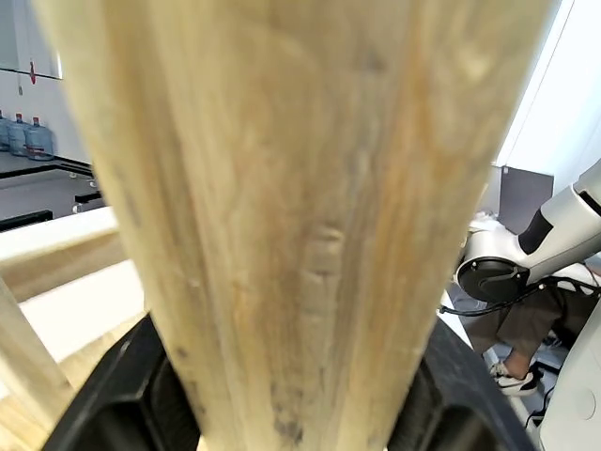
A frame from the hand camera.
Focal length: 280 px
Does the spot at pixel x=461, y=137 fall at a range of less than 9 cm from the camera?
Yes.

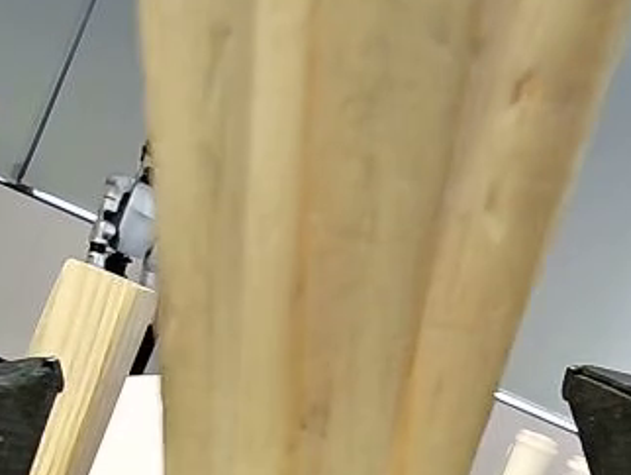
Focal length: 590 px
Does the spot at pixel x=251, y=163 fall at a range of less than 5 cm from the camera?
No.

